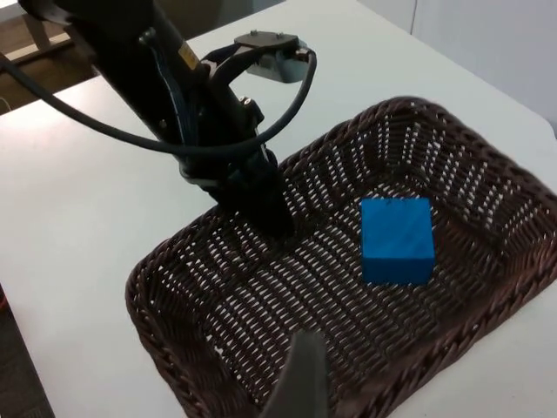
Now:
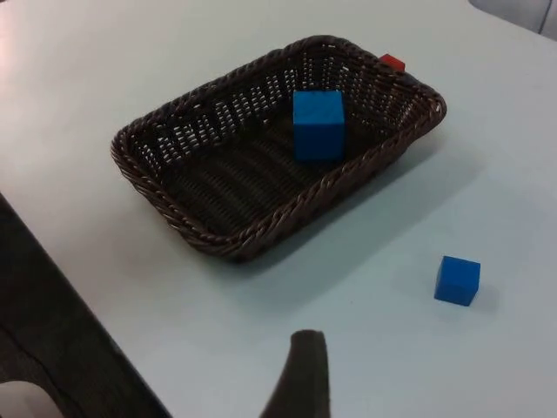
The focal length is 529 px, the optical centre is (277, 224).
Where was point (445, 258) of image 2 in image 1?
out of view
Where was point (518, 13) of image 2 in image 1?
out of view
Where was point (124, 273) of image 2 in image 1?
out of view
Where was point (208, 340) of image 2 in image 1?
out of view
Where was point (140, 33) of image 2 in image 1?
hidden
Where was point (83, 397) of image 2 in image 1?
out of view
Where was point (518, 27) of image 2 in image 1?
out of view
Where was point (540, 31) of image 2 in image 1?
out of view
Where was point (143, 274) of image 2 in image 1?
out of view
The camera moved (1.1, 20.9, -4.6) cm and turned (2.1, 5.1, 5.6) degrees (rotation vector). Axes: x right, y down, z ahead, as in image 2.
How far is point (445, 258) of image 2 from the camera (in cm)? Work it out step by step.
Same point in image 1: out of view, so can't triangulate
Depth by eye ≈ 44.1 cm
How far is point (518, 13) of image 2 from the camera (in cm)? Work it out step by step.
Same point in image 1: out of view, so can't triangulate
Depth by eye ≈ 76.2 cm
